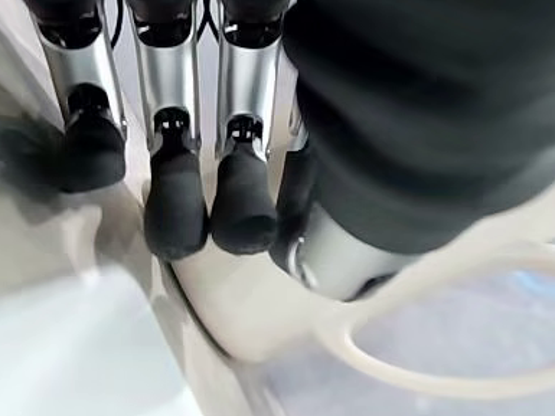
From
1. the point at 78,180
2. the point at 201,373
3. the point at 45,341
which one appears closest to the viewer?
the point at 45,341

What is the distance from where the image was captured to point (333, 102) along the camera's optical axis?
0.072 m

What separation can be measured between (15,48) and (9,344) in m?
0.097

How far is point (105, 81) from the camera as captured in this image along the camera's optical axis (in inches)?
4.67

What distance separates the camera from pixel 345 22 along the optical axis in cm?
6.2

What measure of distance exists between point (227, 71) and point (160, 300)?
0.274ft

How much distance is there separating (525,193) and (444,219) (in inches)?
0.52

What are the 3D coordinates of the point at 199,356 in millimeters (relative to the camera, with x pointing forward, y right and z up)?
(168, -29, -56)

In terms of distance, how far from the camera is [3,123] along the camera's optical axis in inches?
4.06

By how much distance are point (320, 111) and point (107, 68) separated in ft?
0.232

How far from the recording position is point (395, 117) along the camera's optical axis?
0.212 feet

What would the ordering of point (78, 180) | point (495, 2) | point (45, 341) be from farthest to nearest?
point (78, 180) > point (45, 341) > point (495, 2)

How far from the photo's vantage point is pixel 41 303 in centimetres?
8.9

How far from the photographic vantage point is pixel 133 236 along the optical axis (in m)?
0.157

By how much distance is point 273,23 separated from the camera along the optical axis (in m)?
0.110

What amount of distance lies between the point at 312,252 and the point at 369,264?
0.053 ft

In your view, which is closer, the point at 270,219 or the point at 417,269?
the point at 270,219

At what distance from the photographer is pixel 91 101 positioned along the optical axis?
0.119 meters

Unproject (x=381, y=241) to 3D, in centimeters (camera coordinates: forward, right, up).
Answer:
(9.5, 2.1, -0.7)

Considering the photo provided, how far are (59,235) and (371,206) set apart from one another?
0.076 meters

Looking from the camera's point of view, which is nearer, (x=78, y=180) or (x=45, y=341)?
(x=45, y=341)

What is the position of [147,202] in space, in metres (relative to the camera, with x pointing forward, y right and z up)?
(0.127, -0.038, 0.002)

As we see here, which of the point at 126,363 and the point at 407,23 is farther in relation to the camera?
the point at 126,363
